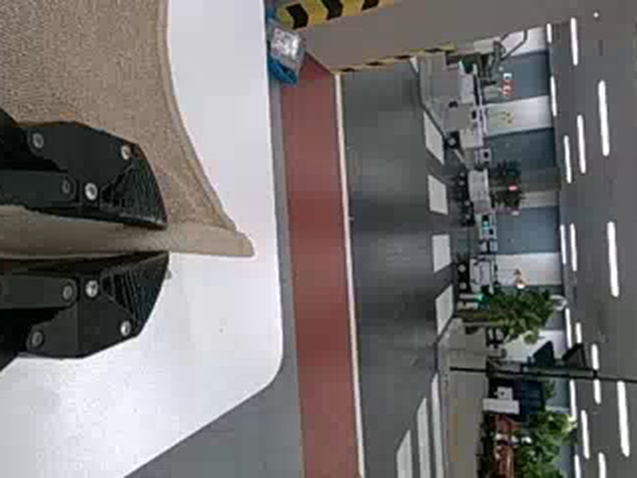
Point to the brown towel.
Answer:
(64, 76)

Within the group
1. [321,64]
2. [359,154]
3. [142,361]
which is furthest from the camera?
[359,154]

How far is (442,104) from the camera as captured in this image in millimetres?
6940

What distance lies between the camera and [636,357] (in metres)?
6.221

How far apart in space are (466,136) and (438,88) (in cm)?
235.0

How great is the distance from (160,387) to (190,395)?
0.034m

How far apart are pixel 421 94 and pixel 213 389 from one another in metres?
6.636

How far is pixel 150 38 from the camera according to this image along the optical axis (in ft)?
0.973

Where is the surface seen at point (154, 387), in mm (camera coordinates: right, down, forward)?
(-115, 104, 299)

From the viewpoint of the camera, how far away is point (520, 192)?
40.322 feet

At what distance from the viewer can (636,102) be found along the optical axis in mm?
5656

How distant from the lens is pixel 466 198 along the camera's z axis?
1062.2 cm

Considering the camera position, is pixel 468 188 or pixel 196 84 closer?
pixel 196 84

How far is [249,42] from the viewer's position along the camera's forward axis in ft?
1.433

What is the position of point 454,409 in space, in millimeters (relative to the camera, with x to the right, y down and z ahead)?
(2171, 2717, 6905)

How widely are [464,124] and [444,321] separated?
12.097 feet

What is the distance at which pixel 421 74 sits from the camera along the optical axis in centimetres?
631.5

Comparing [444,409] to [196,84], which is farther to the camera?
[444,409]
